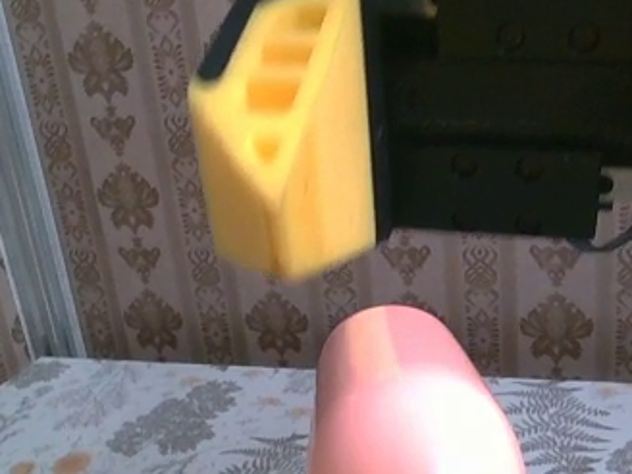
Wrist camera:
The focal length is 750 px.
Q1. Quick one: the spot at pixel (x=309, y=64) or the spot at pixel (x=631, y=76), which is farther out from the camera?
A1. The spot at pixel (x=631, y=76) is further.

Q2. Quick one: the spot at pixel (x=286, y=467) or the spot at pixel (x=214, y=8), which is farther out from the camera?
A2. The spot at pixel (x=214, y=8) is further.

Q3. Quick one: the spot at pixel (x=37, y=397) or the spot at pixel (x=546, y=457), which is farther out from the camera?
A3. The spot at pixel (x=37, y=397) is further.

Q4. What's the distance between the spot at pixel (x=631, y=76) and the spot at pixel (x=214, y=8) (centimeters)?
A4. About 58.6 centimeters, straight-line.

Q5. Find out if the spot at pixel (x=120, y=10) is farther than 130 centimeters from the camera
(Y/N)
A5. N

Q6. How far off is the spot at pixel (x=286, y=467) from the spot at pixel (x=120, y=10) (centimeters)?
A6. Straight line: 44.3 centimeters.

